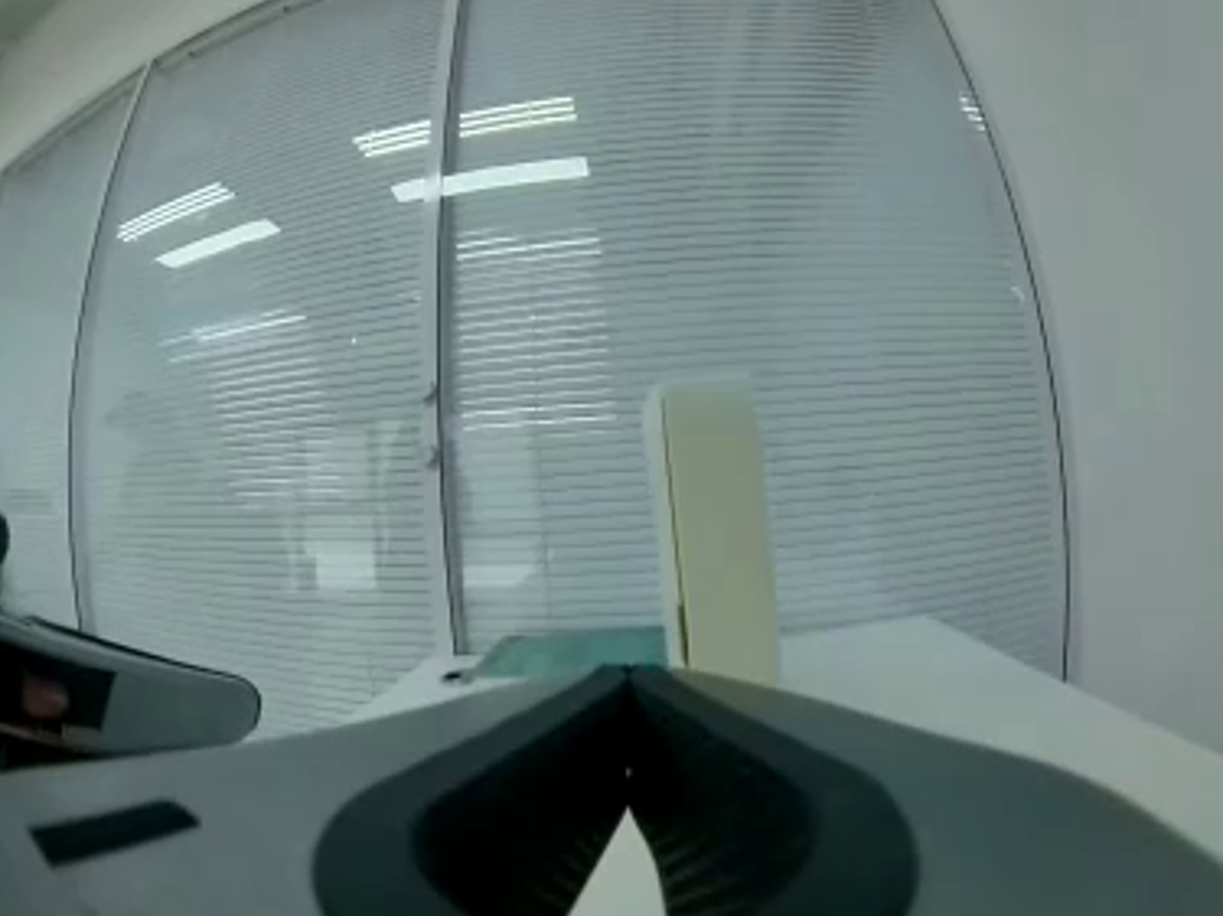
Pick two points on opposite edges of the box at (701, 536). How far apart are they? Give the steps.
Actual span ≈ 6.4 cm
Edges: (658, 541), (769, 529)
Span in the image = √((769 − 658)² + (541 − 529)²) = 112 px
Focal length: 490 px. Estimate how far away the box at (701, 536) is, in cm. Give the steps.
Depth = focal length × actual span ÷ span in the image = 490 × 6.4 ÷ 112 = 28.0 cm
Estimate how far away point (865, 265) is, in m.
0.778
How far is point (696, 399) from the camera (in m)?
0.283
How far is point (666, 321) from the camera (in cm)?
79.4
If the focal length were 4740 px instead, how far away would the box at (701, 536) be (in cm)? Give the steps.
Depth = focal length × actual span ÷ span in the image = 4740 × 6.4 ÷ 112 = 270.9 cm
